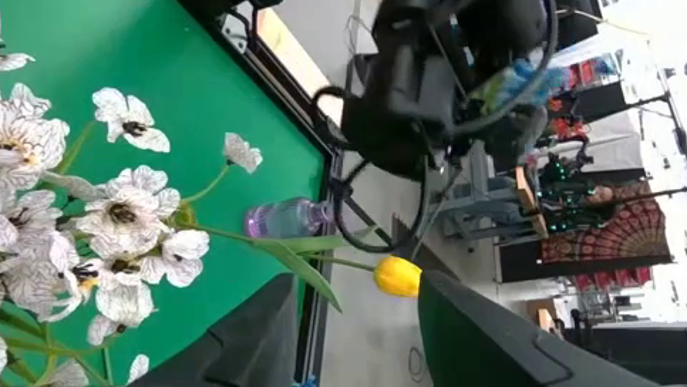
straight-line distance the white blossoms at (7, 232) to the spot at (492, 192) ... 382.0 cm.
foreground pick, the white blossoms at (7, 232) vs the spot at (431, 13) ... The white blossoms at (7, 232).
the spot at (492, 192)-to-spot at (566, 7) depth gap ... 56.9 cm.
